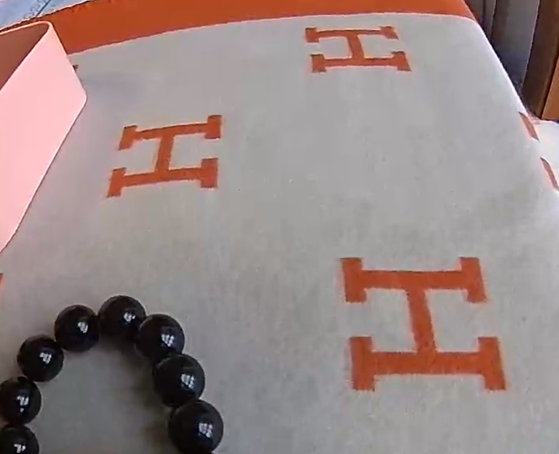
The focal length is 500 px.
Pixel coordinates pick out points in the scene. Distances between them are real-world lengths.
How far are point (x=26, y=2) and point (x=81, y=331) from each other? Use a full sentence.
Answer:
A string stretched from point (x=26, y=2) to point (x=81, y=331) would measure 36.8 cm.
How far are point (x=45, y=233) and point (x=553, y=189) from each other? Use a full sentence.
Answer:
A string stretched from point (x=45, y=233) to point (x=553, y=189) would measure 19.8 cm.
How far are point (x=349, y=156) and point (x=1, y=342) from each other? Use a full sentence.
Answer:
A string stretched from point (x=349, y=156) to point (x=1, y=342) would measure 14.6 cm.
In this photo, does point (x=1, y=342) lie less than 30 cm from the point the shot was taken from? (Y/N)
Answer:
Y
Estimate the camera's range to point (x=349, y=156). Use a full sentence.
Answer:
The estimated depth of point (x=349, y=156) from the camera is 18.8 cm.
